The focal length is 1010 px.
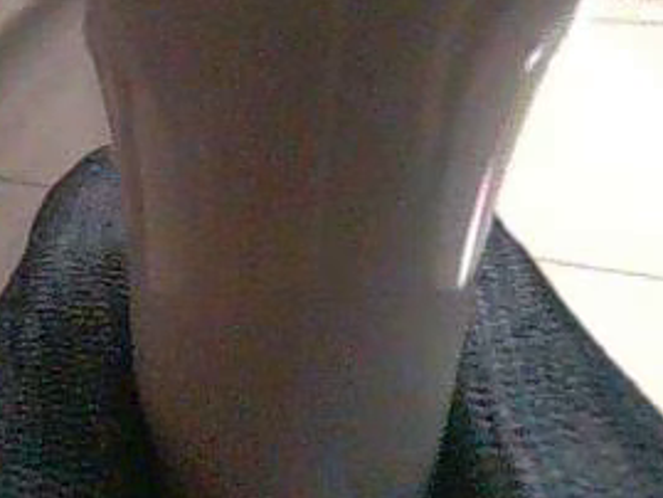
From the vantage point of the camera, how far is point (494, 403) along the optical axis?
0.065 m

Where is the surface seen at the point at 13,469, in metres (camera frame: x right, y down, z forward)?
(-0.018, 0.013, 0.057)

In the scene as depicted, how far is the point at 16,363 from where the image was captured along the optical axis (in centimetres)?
6.3

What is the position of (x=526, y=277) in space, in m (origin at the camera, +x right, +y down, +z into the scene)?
(0.014, 0.002, 0.076)

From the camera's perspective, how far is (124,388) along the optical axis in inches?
2.50

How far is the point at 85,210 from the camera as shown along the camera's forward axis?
73 mm

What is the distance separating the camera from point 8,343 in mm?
65

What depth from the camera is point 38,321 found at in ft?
0.213

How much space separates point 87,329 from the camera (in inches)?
2.55

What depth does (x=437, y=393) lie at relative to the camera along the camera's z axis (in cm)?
6.2

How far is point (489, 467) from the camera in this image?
63mm

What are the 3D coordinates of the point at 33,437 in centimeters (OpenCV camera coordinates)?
(-1.7, 1.1, 5.9)
